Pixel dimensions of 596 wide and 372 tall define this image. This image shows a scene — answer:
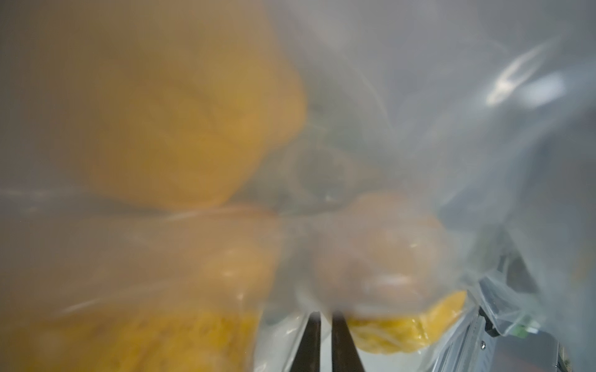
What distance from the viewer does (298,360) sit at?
65mm

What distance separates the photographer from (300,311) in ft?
0.368

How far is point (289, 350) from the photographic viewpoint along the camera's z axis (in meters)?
0.120

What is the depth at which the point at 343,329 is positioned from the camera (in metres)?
0.080

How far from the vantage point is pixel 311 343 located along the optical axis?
7.2cm
